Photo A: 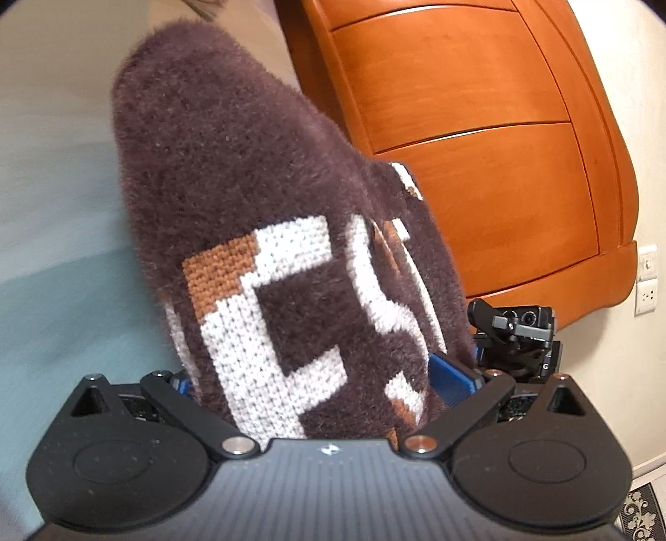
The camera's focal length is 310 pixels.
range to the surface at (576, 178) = 50.3 cm.
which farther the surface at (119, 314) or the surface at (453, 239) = The surface at (453, 239).
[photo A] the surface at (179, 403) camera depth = 7.3 cm.
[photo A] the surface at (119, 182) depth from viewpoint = 11.4 cm.
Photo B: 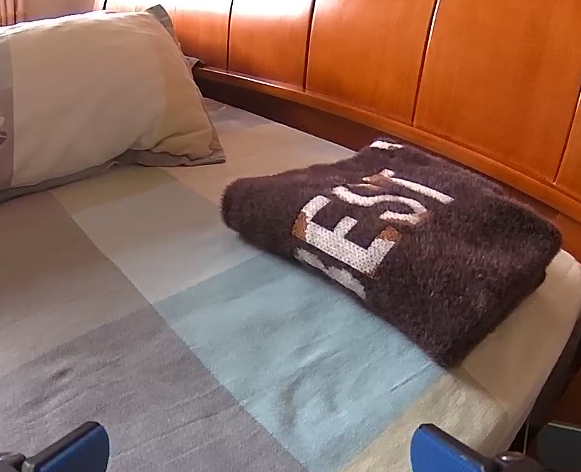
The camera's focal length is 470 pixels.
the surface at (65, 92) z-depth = 60.7 cm.
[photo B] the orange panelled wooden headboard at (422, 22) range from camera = 67.6 cm.
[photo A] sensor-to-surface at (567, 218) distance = 53.3 cm.
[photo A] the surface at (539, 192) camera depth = 53.3 cm.
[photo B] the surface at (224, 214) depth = 50.6 cm.
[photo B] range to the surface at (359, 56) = 78.2 cm.
